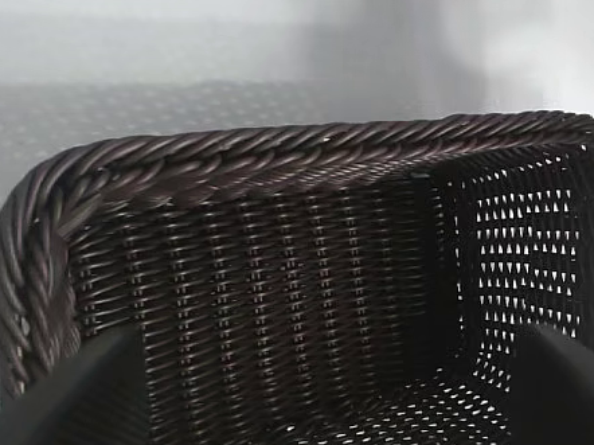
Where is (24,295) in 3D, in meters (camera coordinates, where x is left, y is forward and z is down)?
(0.079, 0.209, 0.021)

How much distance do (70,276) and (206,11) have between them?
13.8cm

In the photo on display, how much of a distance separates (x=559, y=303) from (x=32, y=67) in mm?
276

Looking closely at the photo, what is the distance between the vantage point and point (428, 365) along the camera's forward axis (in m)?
0.41

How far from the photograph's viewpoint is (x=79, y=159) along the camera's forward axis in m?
0.21

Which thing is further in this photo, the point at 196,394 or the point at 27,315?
the point at 196,394

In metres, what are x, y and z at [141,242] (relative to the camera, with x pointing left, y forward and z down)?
(0.071, 0.325, 0.009)

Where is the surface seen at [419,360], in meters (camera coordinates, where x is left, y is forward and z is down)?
(-0.073, 0.407, 0.082)

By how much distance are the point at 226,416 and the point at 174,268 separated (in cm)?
8.0

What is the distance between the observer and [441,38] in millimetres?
405

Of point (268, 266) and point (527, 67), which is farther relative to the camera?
point (527, 67)

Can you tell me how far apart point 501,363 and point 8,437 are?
352 millimetres

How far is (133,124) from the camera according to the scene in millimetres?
321

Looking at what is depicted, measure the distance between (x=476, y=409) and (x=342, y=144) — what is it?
20.1 cm

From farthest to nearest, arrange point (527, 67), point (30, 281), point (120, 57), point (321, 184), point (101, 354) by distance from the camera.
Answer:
point (527, 67) → point (321, 184) → point (120, 57) → point (30, 281) → point (101, 354)

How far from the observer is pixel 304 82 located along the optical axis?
363mm

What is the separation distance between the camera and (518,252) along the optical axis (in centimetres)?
37.7

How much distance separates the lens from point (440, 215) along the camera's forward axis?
409 millimetres

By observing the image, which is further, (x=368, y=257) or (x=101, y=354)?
(x=368, y=257)

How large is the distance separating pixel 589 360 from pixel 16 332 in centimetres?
16.4

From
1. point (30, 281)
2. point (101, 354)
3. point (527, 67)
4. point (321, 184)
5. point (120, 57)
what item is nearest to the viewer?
point (101, 354)

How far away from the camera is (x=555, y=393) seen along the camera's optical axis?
4.17 inches

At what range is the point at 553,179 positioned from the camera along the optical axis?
0.35m
